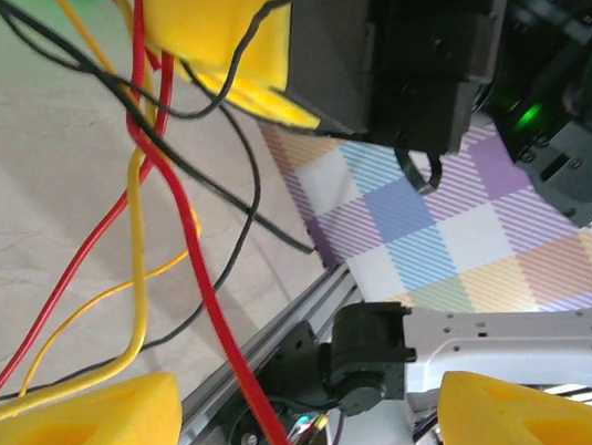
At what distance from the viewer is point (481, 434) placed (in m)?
0.072

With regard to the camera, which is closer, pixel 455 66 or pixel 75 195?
pixel 455 66

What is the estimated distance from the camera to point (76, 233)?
327 mm

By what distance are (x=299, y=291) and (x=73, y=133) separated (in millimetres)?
328

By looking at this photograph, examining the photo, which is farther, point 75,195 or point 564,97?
point 75,195

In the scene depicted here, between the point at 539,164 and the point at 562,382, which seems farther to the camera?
the point at 562,382

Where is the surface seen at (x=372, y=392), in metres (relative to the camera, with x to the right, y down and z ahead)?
(0.064, 0.143, 0.360)

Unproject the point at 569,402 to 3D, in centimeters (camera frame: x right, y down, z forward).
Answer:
(4.7, 3.1, 7.2)

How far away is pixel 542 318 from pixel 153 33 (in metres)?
0.374

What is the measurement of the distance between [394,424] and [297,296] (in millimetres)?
271

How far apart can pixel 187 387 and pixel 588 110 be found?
0.333 metres

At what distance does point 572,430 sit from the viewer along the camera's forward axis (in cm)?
6.9

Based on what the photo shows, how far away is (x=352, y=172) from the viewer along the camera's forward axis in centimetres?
70.5

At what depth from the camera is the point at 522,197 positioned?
2.026 ft

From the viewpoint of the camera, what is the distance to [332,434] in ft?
1.632

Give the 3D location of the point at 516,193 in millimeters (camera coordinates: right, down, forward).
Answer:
(319, -42, 620)

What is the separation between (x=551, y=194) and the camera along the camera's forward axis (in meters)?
0.225

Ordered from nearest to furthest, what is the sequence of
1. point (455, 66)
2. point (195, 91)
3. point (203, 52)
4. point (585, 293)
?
1. point (203, 52)
2. point (455, 66)
3. point (195, 91)
4. point (585, 293)

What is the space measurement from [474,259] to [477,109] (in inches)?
20.03

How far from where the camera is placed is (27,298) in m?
0.278

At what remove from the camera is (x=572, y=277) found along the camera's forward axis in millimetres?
619

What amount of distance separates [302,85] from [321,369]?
0.319 metres

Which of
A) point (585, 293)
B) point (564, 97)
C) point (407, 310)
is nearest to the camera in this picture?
point (564, 97)
